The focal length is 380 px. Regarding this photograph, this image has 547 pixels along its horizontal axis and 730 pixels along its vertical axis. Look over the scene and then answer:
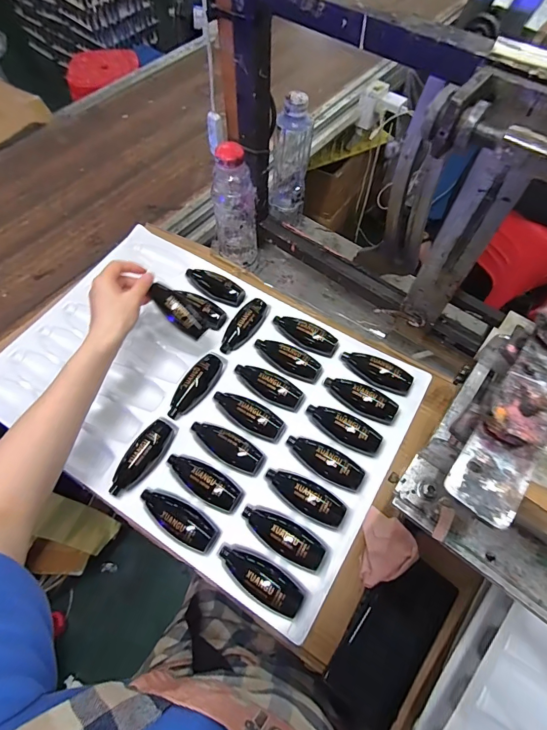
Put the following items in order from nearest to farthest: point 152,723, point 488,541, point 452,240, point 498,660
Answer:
1. point 152,723
2. point 488,541
3. point 498,660
4. point 452,240

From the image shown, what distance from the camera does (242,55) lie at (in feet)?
1.473

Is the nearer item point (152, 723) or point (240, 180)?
point (152, 723)

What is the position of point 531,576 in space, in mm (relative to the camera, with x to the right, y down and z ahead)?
(168, 137, 249)

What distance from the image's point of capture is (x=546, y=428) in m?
0.188

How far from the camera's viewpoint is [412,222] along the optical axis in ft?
1.763

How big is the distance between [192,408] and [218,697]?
0.318 m

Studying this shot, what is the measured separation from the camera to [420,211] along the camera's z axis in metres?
0.520

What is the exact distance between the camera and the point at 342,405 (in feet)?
1.723

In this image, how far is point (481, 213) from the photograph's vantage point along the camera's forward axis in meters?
0.386

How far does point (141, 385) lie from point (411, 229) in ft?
1.450

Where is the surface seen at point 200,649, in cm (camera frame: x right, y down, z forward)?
(-8.7, 34.0, 46.0)

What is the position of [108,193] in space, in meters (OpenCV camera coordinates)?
(-0.361, -0.375, 0.842)

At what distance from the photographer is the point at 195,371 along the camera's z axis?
52.4 cm

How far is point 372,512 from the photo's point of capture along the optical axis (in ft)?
1.519

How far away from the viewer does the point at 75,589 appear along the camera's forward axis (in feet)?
3.964

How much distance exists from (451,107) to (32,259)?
757 millimetres

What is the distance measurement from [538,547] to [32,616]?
1.141 feet

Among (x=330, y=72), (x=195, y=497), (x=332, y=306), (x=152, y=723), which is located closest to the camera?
(x=152, y=723)

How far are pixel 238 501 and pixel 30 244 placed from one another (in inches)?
26.24

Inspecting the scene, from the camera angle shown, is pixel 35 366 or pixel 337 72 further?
pixel 337 72

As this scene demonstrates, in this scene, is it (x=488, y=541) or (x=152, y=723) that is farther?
(x=488, y=541)

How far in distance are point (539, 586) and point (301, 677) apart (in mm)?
350
